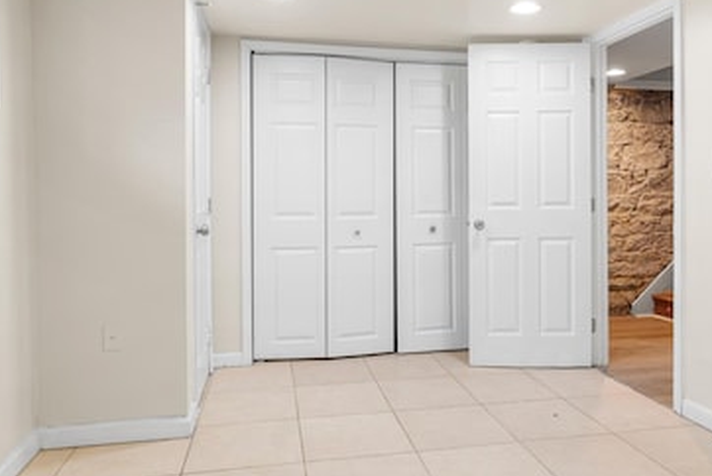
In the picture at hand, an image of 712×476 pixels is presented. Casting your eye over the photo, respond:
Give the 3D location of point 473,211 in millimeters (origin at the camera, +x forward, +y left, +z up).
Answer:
(3888, -769, 176)

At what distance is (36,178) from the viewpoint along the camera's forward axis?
275 centimetres

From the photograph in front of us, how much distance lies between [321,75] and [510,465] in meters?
2.71

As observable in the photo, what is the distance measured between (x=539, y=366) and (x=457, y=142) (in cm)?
162

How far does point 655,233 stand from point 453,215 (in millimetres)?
2585

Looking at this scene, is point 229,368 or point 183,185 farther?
point 229,368

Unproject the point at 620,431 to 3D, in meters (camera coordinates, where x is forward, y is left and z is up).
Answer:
(2.80, -1.25, -0.90)

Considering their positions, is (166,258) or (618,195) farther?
(618,195)

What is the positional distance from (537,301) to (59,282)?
2707mm

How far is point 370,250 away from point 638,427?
6.65ft

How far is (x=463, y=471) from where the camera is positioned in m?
2.46

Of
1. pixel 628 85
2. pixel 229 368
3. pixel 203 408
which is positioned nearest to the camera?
pixel 203 408

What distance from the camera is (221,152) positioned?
4.01 meters

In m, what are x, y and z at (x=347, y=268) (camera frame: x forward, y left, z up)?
(4.20, 0.05, -0.20)

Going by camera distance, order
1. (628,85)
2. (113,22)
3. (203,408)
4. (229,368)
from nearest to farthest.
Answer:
(113,22) → (203,408) → (229,368) → (628,85)

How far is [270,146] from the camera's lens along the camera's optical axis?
4.05m

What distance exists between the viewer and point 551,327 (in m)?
3.88

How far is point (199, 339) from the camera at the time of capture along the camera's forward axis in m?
3.41

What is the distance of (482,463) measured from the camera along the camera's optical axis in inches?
99.5

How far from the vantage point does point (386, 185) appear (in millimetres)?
4210

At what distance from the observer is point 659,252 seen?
566 centimetres

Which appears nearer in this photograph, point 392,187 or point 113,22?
point 113,22

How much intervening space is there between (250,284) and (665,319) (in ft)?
12.2
